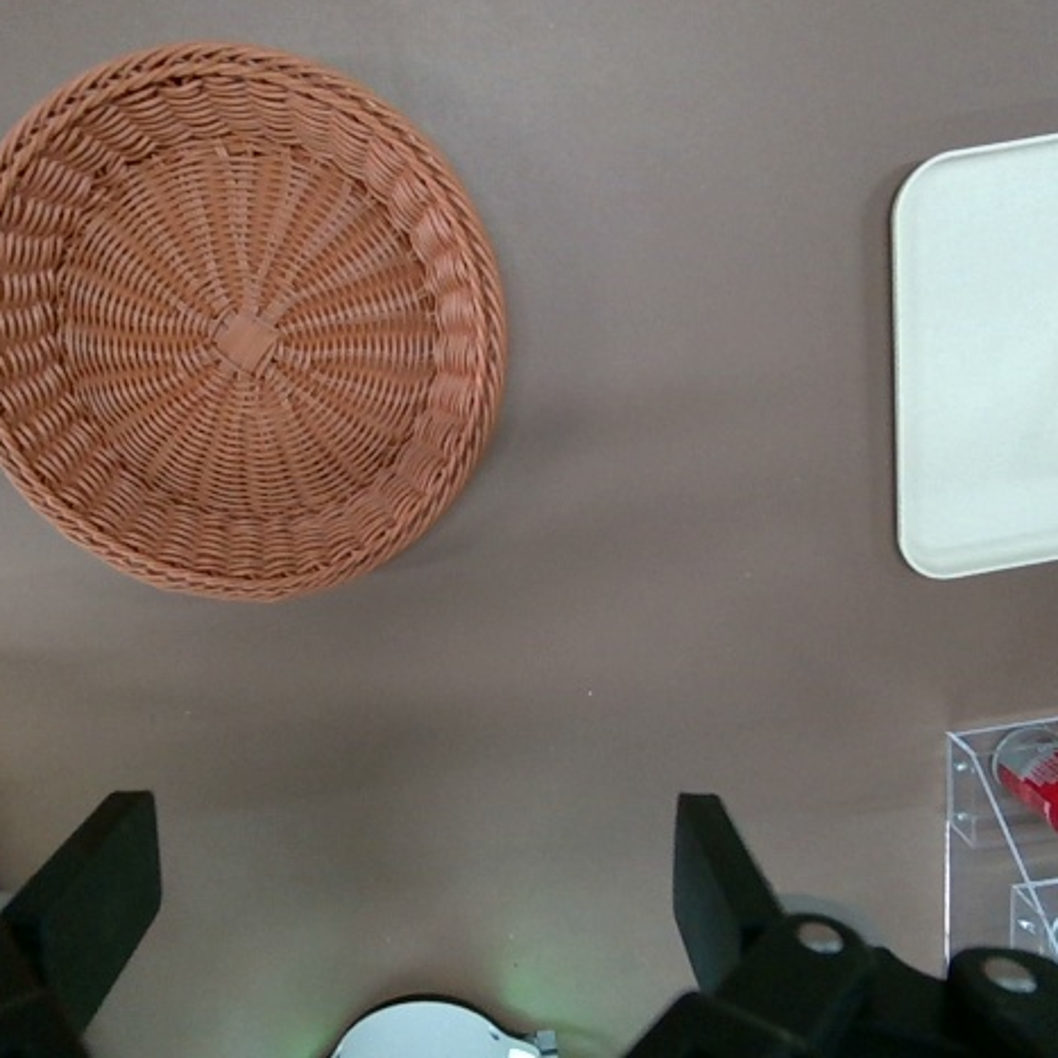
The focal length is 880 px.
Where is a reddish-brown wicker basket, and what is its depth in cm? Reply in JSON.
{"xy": [227, 297], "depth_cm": 50.9}
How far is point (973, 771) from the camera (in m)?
0.630
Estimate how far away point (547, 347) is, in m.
0.531
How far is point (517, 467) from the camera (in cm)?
55.3
